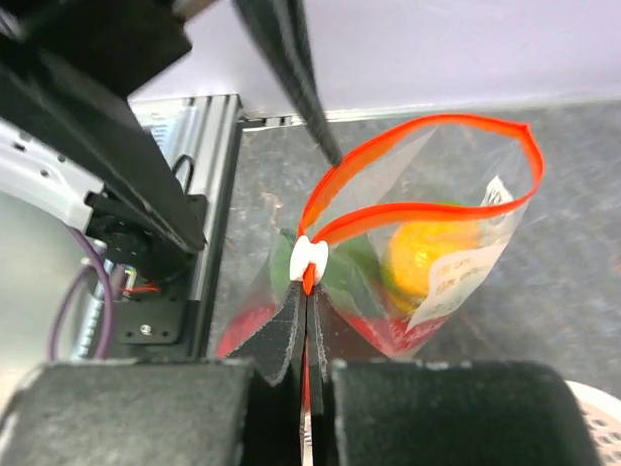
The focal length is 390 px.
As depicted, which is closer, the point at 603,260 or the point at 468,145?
the point at 603,260

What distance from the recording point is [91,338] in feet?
1.404

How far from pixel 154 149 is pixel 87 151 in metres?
0.036

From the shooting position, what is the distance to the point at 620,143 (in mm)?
505

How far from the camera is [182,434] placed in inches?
1.20

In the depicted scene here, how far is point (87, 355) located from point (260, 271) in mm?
204

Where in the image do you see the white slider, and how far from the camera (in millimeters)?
[309,257], 131 millimeters

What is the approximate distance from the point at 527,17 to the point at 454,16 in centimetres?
10.1

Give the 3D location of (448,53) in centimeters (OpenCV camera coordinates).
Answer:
(20.4, -26.5, 57.8)

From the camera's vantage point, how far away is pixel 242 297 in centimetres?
44.0

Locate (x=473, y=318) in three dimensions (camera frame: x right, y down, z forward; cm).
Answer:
(16.7, 8.8, 39.9)

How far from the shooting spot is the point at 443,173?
508mm

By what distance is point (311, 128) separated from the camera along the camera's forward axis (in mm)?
134

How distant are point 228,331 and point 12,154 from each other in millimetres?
246

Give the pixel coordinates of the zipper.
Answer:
(447, 119)

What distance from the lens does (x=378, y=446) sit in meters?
0.030

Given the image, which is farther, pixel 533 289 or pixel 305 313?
pixel 533 289

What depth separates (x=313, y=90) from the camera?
0.131 metres
